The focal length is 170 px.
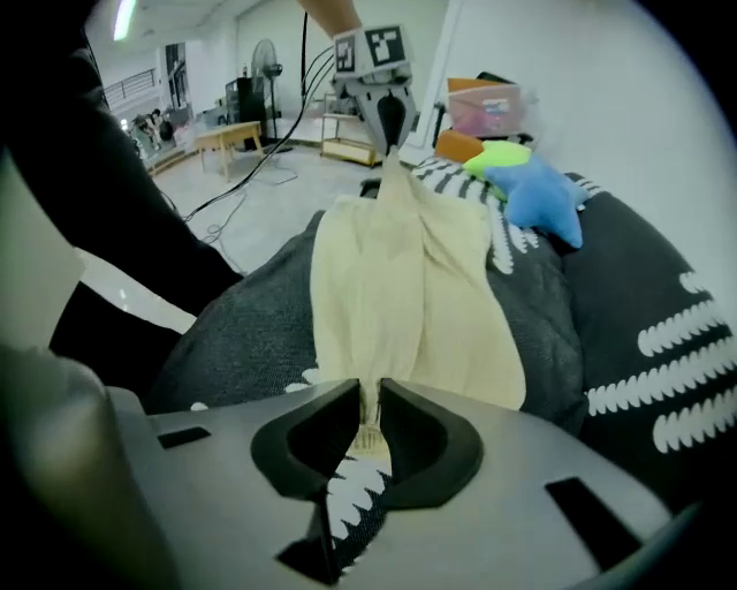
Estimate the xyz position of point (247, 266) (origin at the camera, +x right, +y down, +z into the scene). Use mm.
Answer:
(-535, -118, 673)

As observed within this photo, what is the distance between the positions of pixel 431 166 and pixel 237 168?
1.83m

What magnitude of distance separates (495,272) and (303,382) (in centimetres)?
32.4

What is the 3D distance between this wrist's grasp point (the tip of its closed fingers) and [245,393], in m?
0.10

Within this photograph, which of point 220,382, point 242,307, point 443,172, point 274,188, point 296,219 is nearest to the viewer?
point 220,382

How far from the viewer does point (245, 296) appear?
172 millimetres

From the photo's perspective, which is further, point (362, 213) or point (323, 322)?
point (362, 213)

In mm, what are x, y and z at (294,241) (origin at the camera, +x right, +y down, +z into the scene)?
(-110, -77, 240)

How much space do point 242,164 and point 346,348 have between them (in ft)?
7.44

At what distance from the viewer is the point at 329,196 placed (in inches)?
42.92

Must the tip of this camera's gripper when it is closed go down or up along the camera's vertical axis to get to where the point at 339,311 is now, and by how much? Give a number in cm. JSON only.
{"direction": "up", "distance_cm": 3.7}

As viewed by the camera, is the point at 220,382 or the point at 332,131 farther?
the point at 332,131

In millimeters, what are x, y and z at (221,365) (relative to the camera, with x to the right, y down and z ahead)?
(-135, 66, 126)

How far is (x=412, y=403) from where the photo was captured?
75mm

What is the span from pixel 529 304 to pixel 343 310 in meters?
0.30

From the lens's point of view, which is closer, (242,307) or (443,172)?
(242,307)

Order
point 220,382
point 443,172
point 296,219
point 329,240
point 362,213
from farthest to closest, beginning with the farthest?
point 296,219 → point 443,172 → point 362,213 → point 329,240 → point 220,382

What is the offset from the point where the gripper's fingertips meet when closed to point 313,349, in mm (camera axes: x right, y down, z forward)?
(-42, -3, 41)

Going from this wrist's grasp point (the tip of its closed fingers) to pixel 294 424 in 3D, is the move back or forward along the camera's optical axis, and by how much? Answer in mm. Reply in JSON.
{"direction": "back", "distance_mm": 53}

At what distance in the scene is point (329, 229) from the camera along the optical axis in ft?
0.76

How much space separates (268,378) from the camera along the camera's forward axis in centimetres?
12.7

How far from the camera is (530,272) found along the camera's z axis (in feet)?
0.94

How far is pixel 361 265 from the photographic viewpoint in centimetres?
18.4

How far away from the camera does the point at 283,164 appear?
1425mm

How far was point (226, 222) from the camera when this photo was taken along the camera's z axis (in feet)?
2.69

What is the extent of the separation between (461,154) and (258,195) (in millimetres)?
1281
